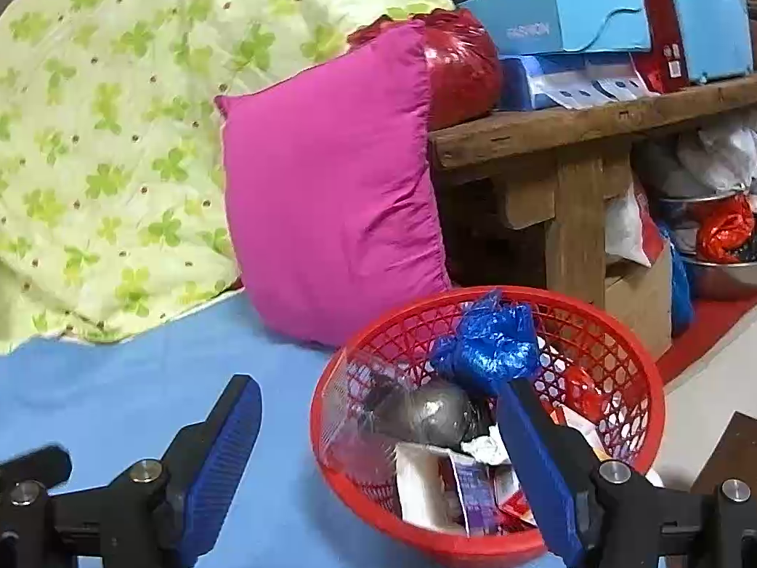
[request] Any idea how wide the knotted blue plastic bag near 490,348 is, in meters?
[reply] about 0.075 metres
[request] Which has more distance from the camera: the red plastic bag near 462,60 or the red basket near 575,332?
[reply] the red plastic bag
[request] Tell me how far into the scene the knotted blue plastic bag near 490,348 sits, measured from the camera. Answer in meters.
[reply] about 0.308 metres
